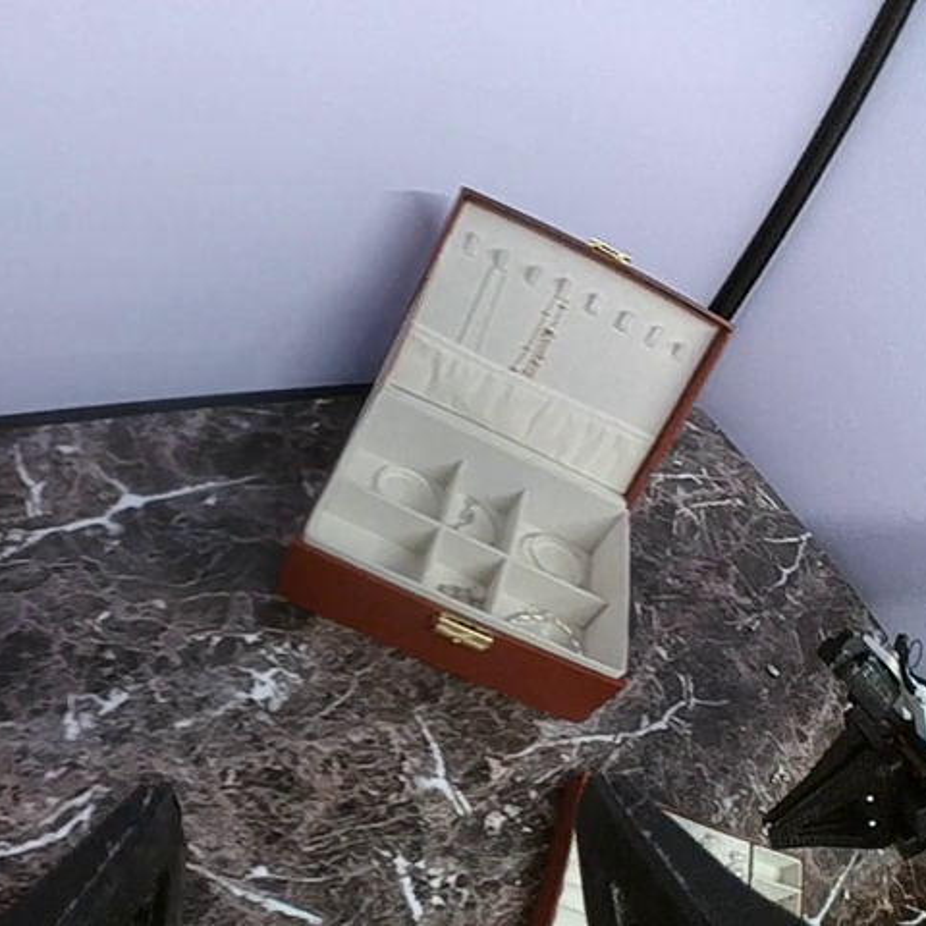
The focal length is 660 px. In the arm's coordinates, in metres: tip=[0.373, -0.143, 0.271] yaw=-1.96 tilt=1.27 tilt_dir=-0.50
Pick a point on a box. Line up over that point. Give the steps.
Box: at (463, 539)
Going straight down, the gripper lands: below the image
Error right in the image ≈ 0.139 m
Error up in the image ≈ 0.275 m
Image right, in the arm's axes = (cos(yaw), sin(yaw)) = (cos(-1.96), sin(-1.96)) = (-0.379, -0.925)
Image up, in the arm's axes = (-sin(yaw), cos(yaw)) = (0.925, -0.379)
Move = error right · image right + error up · image up = 0.139 · (-0.379, -0.925) + 0.275 · (0.925, -0.379) = (0.202, -0.233) m
New position = tip + move = (0.373, -0.143) + (0.202, -0.233) = (0.575, -0.376) m
Distance to move = √(0.202² + (-0.233)²) = 0.308 m
Already lined up (within 0.02 m)? 0.308 ≥ 0.02, so no
